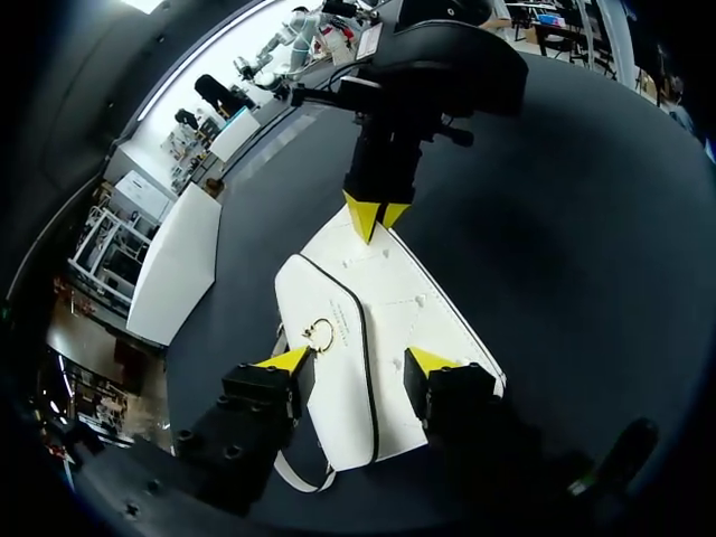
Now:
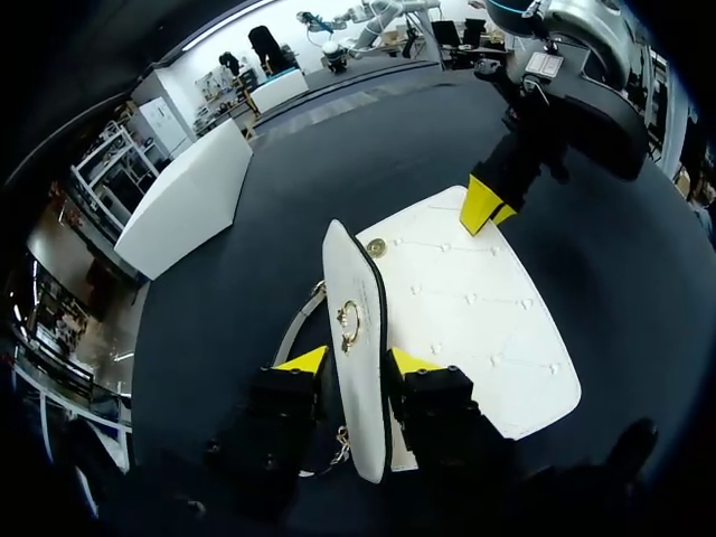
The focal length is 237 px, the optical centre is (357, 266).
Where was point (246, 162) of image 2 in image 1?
[217, 217]
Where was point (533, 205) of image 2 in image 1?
[463, 176]
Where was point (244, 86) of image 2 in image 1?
[207, 136]
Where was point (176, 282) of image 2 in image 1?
[185, 342]
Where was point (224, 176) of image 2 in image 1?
[198, 239]
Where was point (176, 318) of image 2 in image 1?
[191, 372]
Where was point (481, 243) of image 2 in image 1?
[374, 249]
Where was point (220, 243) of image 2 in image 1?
[210, 299]
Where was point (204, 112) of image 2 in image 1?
[178, 172]
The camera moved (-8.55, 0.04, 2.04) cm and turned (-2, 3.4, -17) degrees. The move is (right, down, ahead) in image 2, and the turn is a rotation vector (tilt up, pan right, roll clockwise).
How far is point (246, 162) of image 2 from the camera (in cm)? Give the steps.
Same point in image 1: (217, 217)
Lens distortion: too large to triangulate
Depth by eye: about 58.2 cm
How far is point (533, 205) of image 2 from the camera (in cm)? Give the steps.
Same point in image 1: (463, 176)
Lens distortion: too large to triangulate
Depth by eye: about 23.7 cm
